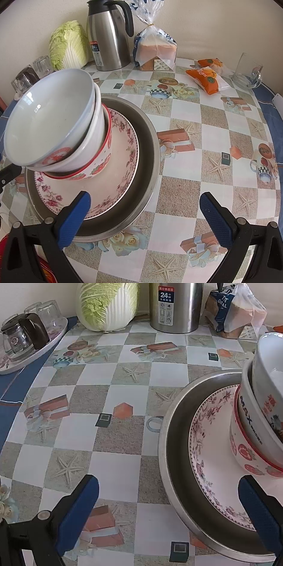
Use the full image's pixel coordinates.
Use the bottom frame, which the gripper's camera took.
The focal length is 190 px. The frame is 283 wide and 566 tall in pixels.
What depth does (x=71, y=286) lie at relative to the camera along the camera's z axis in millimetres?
422

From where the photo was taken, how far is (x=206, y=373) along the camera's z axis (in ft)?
1.02

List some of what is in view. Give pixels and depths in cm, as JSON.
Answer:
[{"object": "floral plate", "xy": [216, 460], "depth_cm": 18.4}]

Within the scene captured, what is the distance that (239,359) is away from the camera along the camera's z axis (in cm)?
32.7

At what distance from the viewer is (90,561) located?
0.16m

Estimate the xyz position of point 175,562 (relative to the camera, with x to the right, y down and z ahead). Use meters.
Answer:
(0.031, 0.150, 0.157)

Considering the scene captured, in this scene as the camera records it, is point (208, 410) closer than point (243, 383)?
No

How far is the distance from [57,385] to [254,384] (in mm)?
327

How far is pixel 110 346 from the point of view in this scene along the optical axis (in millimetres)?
379

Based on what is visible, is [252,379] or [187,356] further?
[187,356]

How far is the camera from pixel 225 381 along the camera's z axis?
215 mm

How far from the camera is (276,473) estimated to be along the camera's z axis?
11.9cm

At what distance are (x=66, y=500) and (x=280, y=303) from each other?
2.238 ft

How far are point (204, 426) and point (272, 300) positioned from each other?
52.8cm

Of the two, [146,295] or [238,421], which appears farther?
[146,295]

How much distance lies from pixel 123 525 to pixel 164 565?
0.07m

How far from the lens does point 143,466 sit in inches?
8.91

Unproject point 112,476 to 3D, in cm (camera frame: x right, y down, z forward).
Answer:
(-3.8, 6.4, 22.2)
